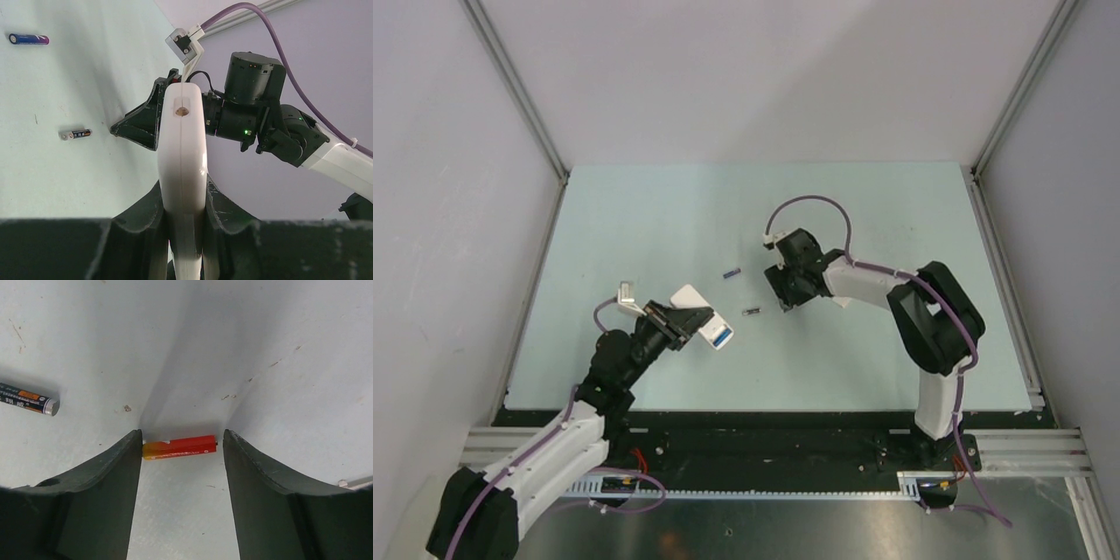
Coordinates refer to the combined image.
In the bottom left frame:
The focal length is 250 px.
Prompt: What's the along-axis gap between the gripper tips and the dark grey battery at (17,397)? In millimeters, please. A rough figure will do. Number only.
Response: 9

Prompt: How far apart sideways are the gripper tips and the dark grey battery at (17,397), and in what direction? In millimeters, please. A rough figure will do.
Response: left by 90

